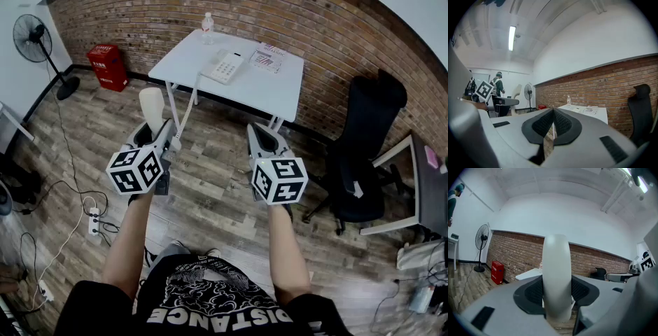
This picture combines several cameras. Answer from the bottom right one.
- 3D distance between the cream plastic telephone handset @ (556, 275) and point (513, 215): 2.016 m
- point (593, 248) ↔ point (590, 229) distance: 0.442 m
- camera-to-cream plastic telephone handset @ (556, 275) distance: 0.076 m
- depth reading for point (513, 215): 1.222 m
- closer to camera (point (561, 286) vs point (581, 264)): Point (561, 286)
- farther target (point (590, 229), point (518, 272)): Point (518, 272)
- d_depth(point (561, 205), point (593, 248)): 0.148 m
